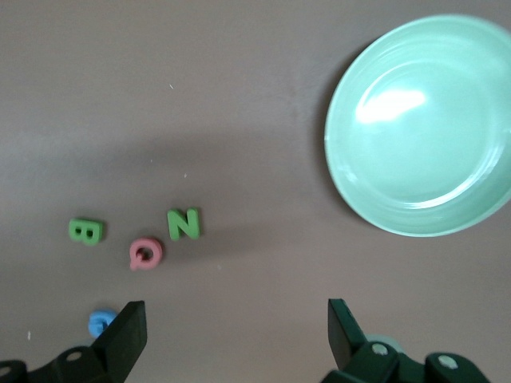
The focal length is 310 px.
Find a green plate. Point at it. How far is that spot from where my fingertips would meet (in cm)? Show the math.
Where the fingertips would meet: pixel (237, 305), depth ≈ 16.4 cm
Green plate: pixel (417, 132), depth ≈ 30.0 cm
Forward = object depth - fingertip depth = 30.0 - 16.4 = 13.6 cm
Right of the fingertips ≈ 16.8 cm
Down from the fingertips ≈ -11.9 cm
Distance = √(forward² + right² + down²) = √(13.6² + 16.8² + (-11.9)²) = 24.7 cm
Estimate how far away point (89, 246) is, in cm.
32.9
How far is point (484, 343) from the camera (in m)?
0.351
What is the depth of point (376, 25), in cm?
28.5
